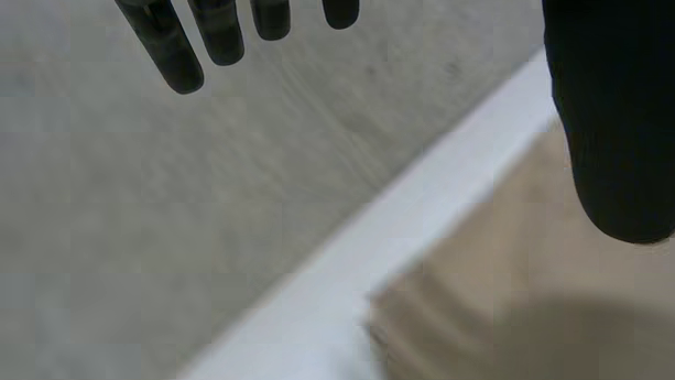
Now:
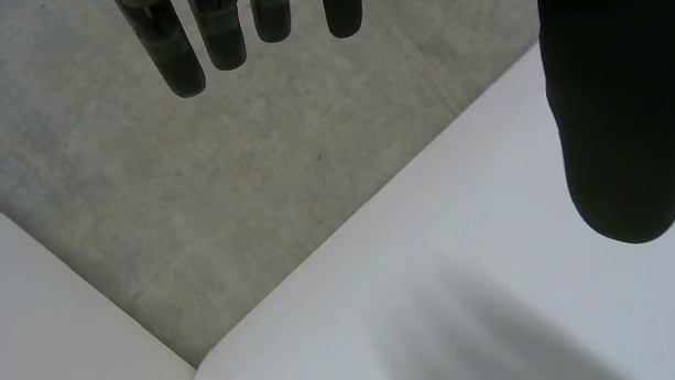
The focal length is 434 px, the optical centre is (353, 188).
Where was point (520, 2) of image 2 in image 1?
[440, 86]
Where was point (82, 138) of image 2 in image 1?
out of view
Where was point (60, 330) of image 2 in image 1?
out of view
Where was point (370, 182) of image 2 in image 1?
[286, 270]
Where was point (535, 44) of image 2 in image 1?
[461, 125]
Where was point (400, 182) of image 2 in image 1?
[318, 270]
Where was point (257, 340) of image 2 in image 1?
out of view
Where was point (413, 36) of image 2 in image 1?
[334, 113]
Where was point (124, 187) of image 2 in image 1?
out of view
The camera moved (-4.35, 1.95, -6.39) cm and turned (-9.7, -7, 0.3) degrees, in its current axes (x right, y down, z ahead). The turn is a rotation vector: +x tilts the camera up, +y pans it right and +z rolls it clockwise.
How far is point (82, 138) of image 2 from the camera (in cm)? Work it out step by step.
In image 1: out of view, so can't triangulate
Depth by eye ≈ 57.8 cm
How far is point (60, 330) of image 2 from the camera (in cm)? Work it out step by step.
In image 1: out of view, so can't triangulate
Depth by eye ≈ 49.1 cm
